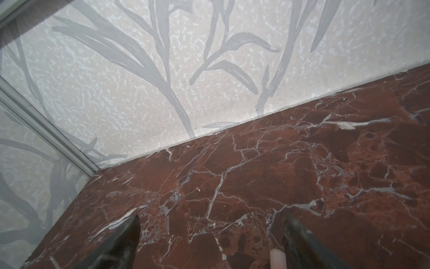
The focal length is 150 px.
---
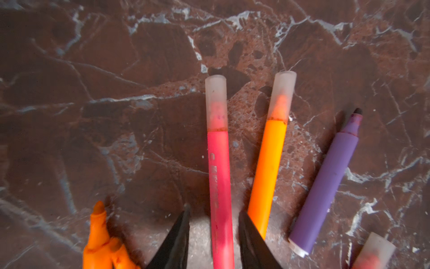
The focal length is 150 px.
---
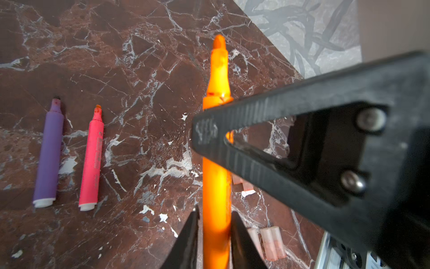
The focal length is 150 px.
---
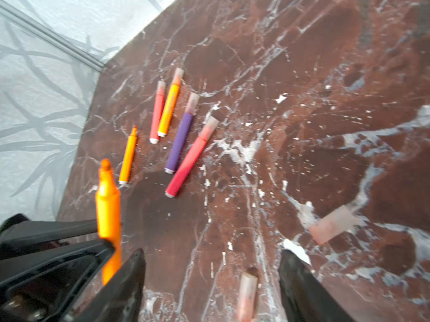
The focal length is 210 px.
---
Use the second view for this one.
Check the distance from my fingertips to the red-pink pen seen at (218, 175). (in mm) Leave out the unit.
27
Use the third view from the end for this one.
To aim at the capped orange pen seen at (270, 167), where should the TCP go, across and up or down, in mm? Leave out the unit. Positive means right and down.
[42, -19]
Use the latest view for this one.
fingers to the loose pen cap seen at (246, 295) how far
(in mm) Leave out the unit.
141
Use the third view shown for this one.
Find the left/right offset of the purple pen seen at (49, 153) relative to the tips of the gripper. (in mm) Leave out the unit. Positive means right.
-178
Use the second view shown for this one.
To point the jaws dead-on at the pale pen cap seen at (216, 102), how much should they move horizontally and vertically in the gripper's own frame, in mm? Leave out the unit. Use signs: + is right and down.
[2, -59]
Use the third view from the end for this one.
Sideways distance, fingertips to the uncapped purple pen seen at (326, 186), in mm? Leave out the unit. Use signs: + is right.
90
